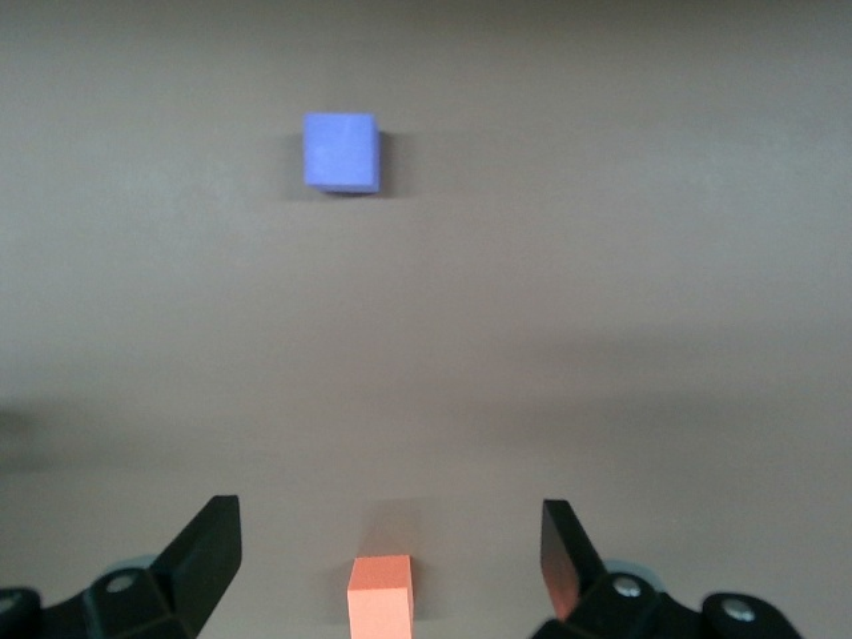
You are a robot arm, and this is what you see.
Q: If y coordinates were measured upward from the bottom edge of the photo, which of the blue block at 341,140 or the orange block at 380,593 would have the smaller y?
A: the orange block
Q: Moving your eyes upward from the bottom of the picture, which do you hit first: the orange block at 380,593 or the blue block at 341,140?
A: the orange block
